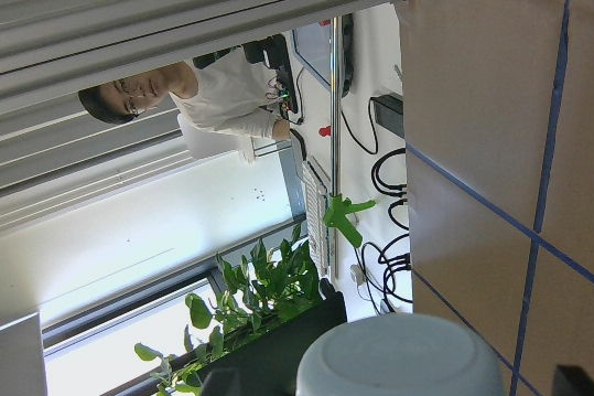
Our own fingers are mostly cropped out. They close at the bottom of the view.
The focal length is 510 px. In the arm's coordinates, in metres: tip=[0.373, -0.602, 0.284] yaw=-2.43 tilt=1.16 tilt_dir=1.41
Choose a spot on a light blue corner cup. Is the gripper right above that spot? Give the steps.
Light blue corner cup: pixel (405, 386)
Where the gripper would land: (392, 378)
Offset right in the image ≈ 0.016 m
Offset up in the image ≈ 0.029 m
Image right, in the arm's axes = (cos(yaw), sin(yaw)) = (cos(-2.43), sin(-2.43)) = (-0.757, -0.653)
Image up, in the arm's axes = (-sin(yaw), cos(yaw)) = (0.653, -0.757)
Move = offset right × image right + offset up × image up = 0.016 × (-0.757, -0.653) + 0.029 × (0.653, -0.757) = (0.007, -0.032) m
Target = tip + move = (0.373, -0.602) + (0.007, -0.032) = (0.380, -0.634) m
Distance to move = √(0.007² + (-0.032)²) = 0.033 m
Lined up (within 0.02 m)? 0.033 ≥ 0.02, so no
